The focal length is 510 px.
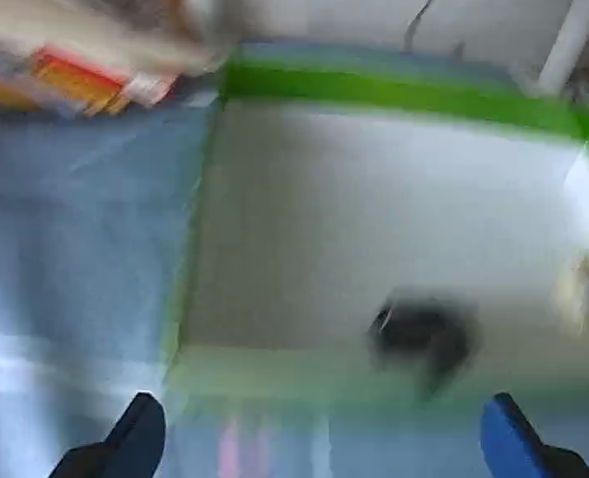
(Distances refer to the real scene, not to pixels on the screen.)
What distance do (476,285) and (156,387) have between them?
0.197 meters

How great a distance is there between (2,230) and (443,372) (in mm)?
278

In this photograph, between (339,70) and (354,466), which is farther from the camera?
(339,70)

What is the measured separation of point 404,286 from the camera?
0.293 meters

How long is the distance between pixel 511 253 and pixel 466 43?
288 millimetres

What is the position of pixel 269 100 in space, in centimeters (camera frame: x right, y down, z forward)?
(-1.7, -9.1, 32.7)

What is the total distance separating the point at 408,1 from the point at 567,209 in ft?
0.857

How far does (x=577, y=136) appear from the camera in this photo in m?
0.334

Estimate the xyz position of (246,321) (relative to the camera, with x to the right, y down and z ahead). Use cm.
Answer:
(-2.6, 4.4, 26.8)

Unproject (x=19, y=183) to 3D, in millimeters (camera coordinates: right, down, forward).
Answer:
(-194, -41, 319)

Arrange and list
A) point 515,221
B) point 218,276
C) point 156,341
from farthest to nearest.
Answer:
point 515,221 → point 218,276 → point 156,341

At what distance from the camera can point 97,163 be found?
0.333 meters

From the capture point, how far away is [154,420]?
0.325ft

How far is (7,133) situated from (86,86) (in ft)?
0.249

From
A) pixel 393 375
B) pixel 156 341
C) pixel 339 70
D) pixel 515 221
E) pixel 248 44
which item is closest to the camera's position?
pixel 393 375

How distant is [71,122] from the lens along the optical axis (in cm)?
35.4

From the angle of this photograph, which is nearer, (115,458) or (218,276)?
(115,458)

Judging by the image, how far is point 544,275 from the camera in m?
0.308

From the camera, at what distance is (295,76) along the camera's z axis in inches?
12.25

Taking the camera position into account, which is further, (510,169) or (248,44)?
(248,44)

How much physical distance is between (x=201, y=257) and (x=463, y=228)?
17.1 centimetres

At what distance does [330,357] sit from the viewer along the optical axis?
26.1 centimetres

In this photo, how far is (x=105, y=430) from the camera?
0.745 feet
